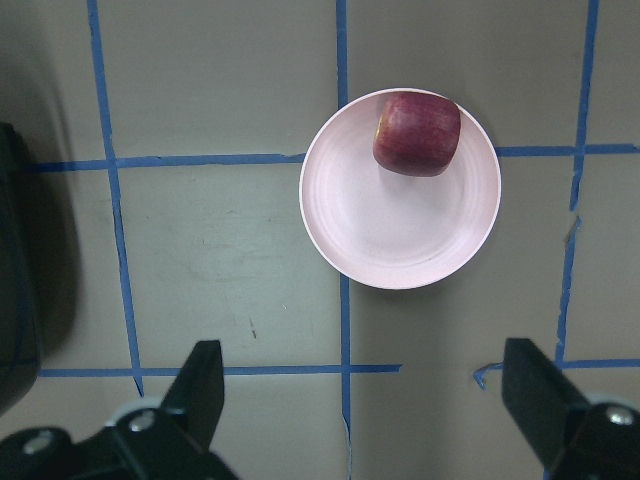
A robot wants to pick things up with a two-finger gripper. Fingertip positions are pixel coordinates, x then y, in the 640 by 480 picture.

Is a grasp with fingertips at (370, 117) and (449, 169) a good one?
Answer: Yes

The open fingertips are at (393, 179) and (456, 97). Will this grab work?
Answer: Yes

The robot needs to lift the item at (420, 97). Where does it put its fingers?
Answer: [[366, 122], [462, 147]]

